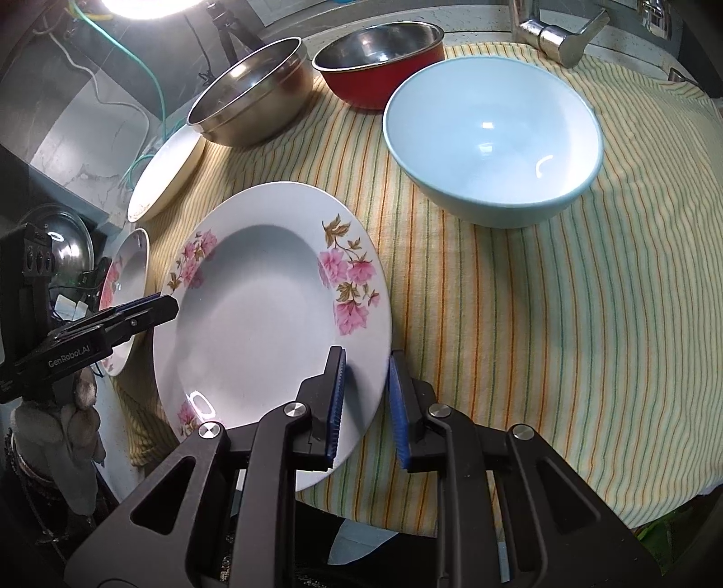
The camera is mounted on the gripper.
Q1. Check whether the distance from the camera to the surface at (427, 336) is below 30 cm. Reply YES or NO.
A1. YES

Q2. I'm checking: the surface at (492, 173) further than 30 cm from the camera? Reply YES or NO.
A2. NO

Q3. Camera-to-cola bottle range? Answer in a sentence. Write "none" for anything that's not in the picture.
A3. none

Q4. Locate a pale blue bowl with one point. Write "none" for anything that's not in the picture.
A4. (493, 136)

